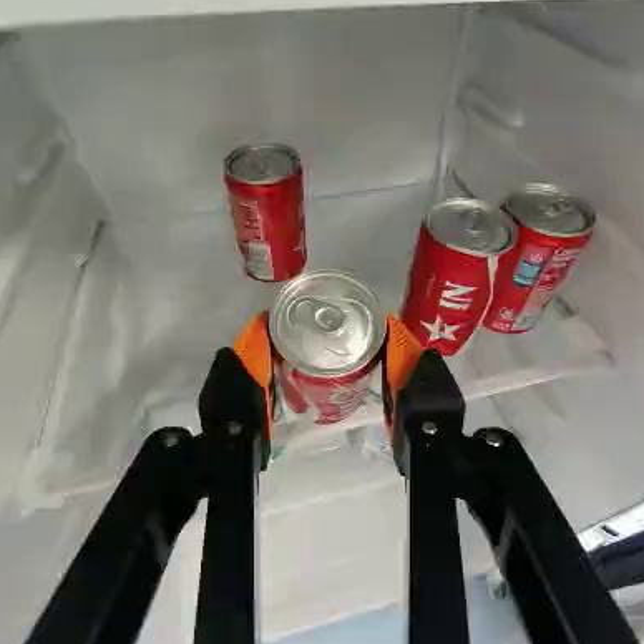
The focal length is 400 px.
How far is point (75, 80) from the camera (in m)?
0.327
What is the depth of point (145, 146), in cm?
37.5
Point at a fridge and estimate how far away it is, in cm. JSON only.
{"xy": [27, 67], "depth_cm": 30.4}
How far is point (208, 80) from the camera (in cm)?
35.2
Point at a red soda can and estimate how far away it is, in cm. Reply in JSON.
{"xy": [463, 238], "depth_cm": 23.1}
